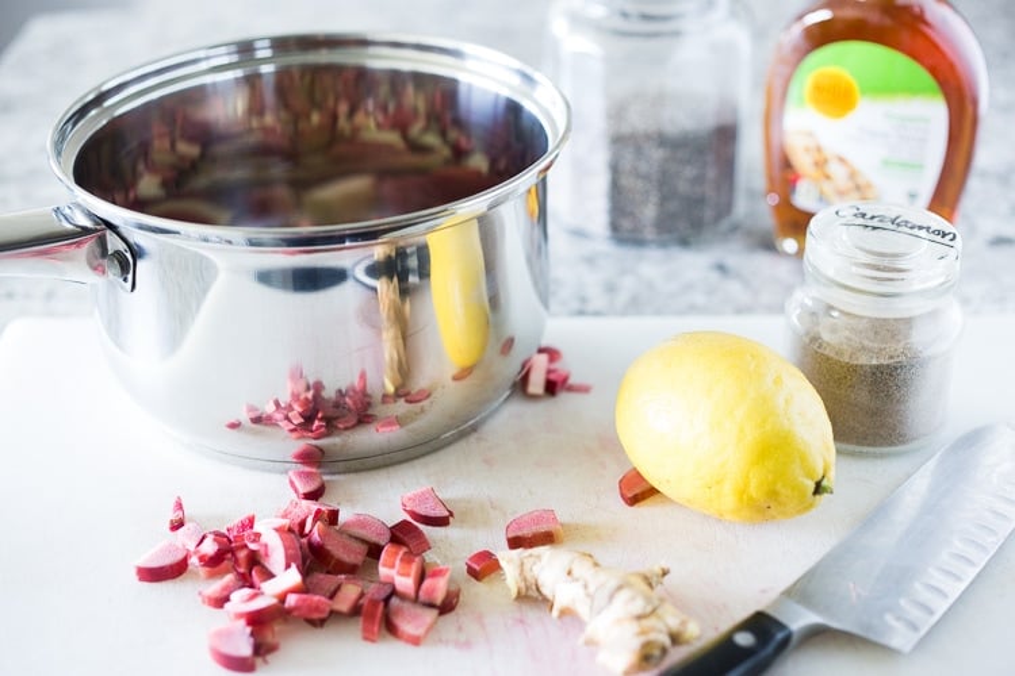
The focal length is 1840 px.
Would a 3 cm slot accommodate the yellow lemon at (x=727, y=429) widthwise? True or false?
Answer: False
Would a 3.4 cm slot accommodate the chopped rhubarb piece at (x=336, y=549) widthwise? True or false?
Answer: True
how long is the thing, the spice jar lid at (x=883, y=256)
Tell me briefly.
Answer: Probably 5 cm.
